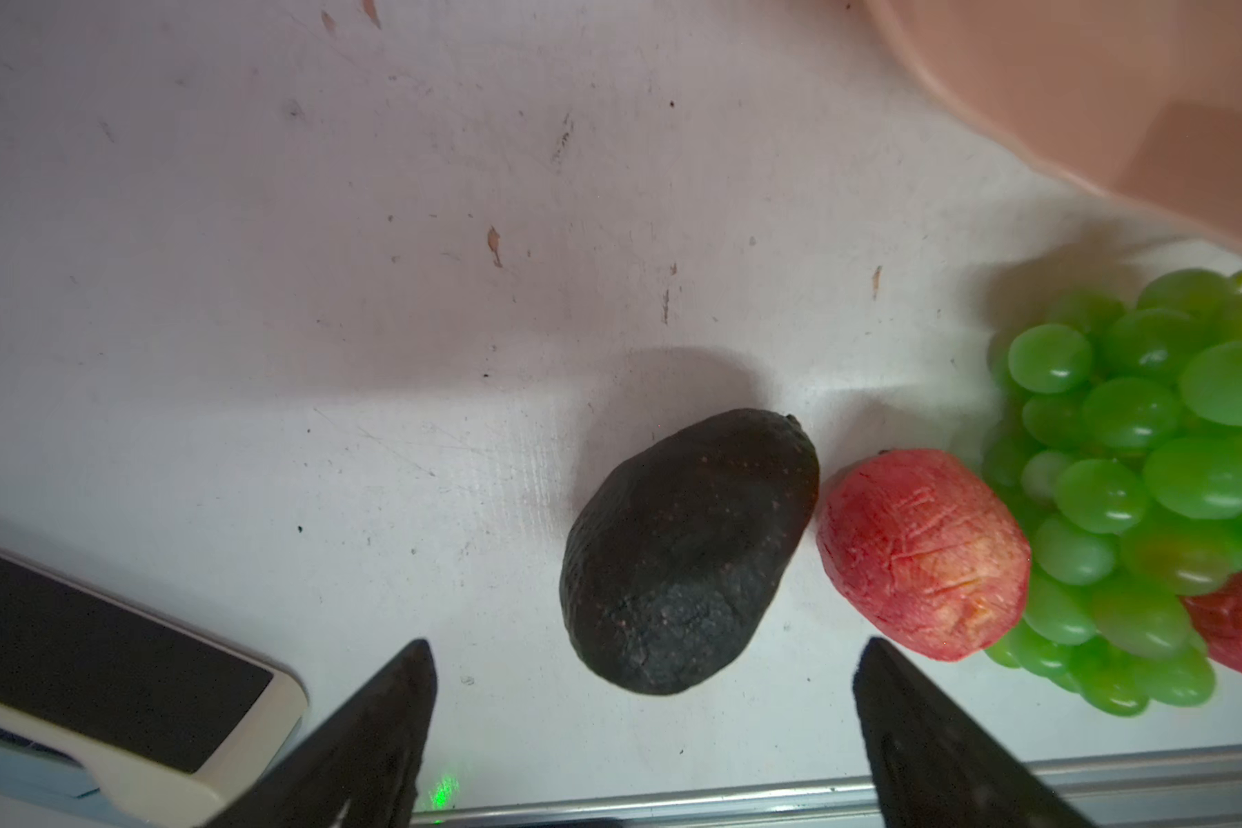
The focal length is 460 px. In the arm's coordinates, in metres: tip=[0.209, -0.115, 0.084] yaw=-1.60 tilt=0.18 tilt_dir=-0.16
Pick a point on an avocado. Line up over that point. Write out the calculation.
Avocado: pixel (686, 533)
Where the gripper would land: (634, 587)
Error right in the image ≈ 0.014 m
Error up in the image ≈ 0.012 m
Image right, in the arm's axes = (cos(yaw), sin(yaw)) = (cos(-1.60), sin(-1.60)) = (-0.029, -1.000)
Image up, in the arm's axes = (-sin(yaw), cos(yaw)) = (1.000, -0.029)
Move = error right × image right + error up × image up = 0.014 × (-0.029, -1.000) + 0.012 × (1.000, -0.029) = (0.012, -0.014) m
New position = tip + move = (0.209, -0.115) + (0.012, -0.014) = (0.221, -0.129) m
Length of the move = √(0.012² + (-0.014)²) = 0.018 m
Lined up before moving (within 0.02 m)? 0.018 < 0.02, so yes
